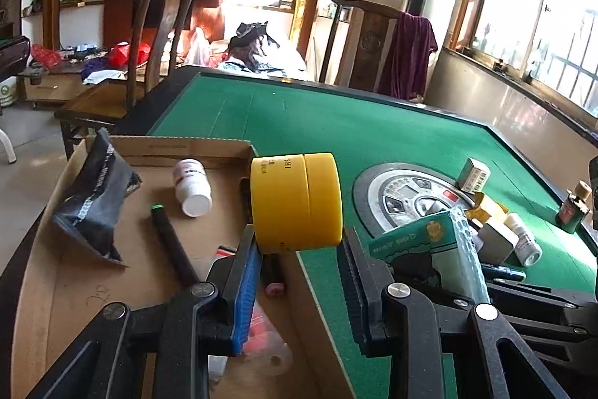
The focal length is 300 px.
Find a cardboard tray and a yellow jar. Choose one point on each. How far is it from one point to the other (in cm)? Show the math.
Cardboard tray: at (60, 284), depth ~ 16.1 cm
Yellow jar: at (297, 201), depth ~ 10.0 cm
Difference in the image plane ~ 20.0 cm
Depth difference = 16.1 - 10.0 = 6.1 cm
Total distance = sqrt(difference in the image plane**2 + depth difference**2) = sqrt(20.0**2 + 6.1**2) = 20.9 cm
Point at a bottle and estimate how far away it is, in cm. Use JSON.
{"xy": [191, 187], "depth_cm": 25.3}
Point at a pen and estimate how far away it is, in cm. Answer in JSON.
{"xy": [174, 245], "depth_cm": 21.6}
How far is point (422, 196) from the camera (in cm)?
38.4
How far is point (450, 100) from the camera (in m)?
1.887
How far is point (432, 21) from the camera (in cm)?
170.5
